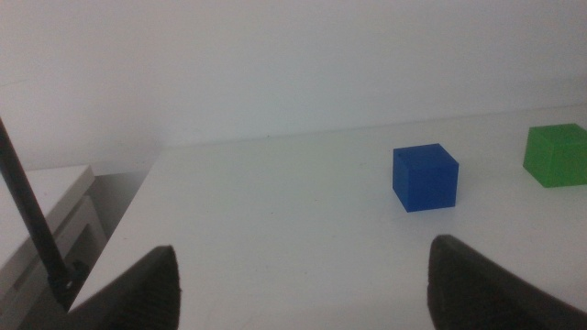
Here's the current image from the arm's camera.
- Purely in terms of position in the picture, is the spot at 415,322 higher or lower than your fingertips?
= lower
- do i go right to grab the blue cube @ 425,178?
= yep
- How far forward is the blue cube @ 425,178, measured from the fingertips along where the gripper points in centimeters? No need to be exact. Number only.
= 29
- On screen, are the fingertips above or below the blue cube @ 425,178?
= below
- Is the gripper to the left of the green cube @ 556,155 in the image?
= yep
